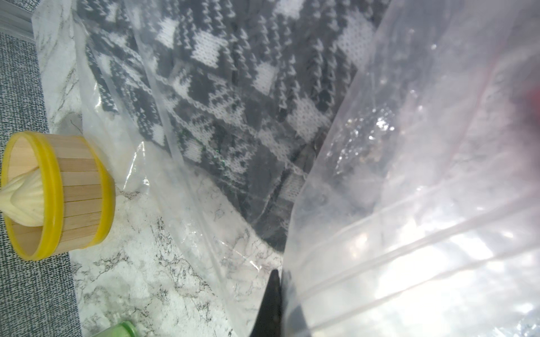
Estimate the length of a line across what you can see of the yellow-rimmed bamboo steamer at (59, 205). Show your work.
True size ≈ 14.4 cm
Edges: (51, 134), (65, 251)
Size in the image = sqrt((65 - 51)^2 + (251 - 134)^2) = 118 px
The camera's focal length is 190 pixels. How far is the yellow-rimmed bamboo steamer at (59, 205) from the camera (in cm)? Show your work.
Depth = focal length * true size / size in the image = 190 * 14.4 / 118 = 23.2 cm
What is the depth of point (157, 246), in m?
0.236
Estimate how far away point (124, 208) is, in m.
0.261
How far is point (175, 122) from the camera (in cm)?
17.6
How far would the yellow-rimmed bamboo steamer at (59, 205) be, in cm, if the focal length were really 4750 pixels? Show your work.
Depth = focal length * true size / size in the image = 4750 * 14.4 / 118 = 579.7 cm
